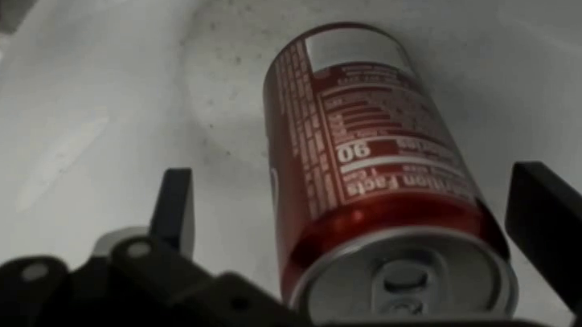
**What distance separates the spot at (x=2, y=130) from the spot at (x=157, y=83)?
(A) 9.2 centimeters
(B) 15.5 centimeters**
(A)

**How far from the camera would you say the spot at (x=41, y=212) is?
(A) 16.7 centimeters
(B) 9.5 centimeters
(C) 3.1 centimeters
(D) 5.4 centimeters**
(A)

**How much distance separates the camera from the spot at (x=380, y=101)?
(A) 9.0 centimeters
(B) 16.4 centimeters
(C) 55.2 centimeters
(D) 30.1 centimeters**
(B)

